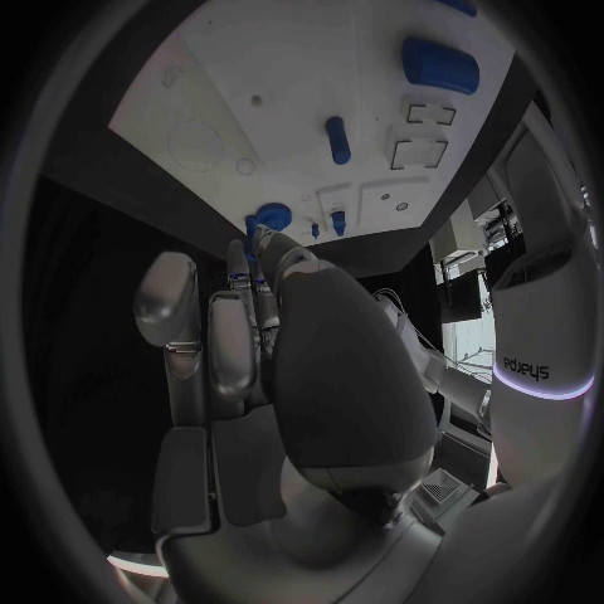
shallower of pixel (402, 232) and pixel (428, 287) ... Pixel (402, 232).
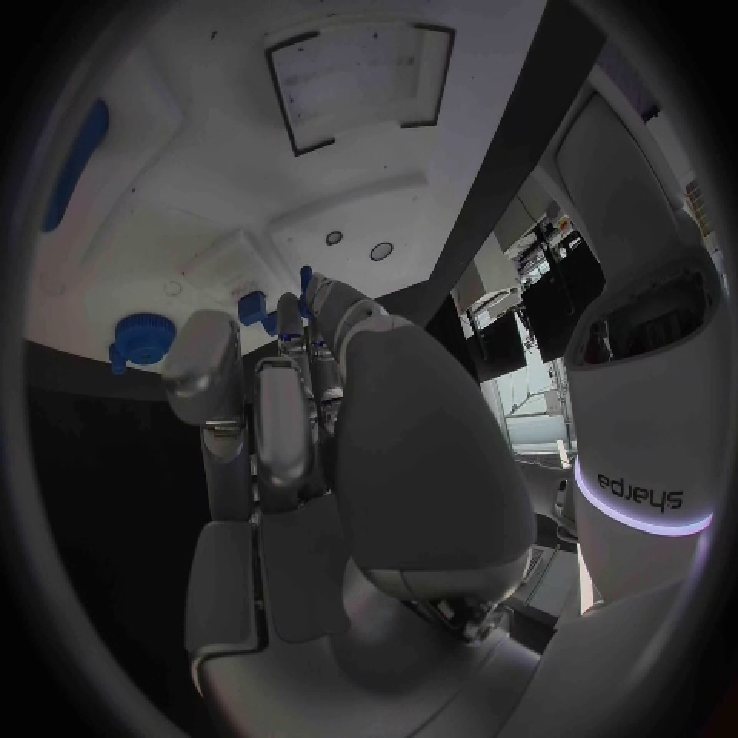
shallower of pixel (359, 228) and pixel (354, 252) ... Pixel (359, 228).
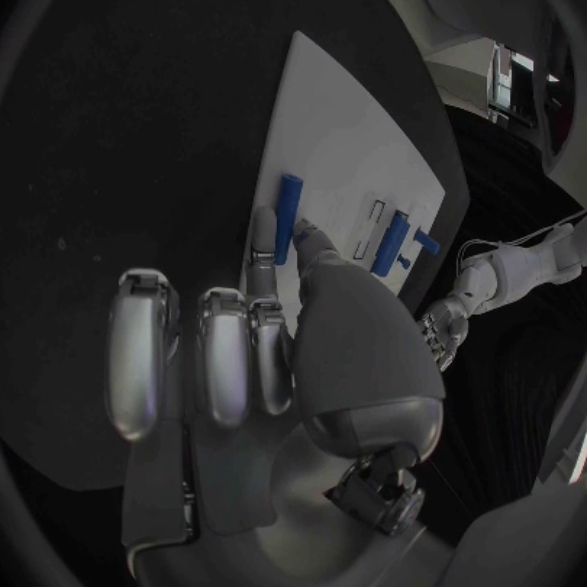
shallower of pixel (423, 139) and pixel (306, 141) ... Pixel (306, 141).
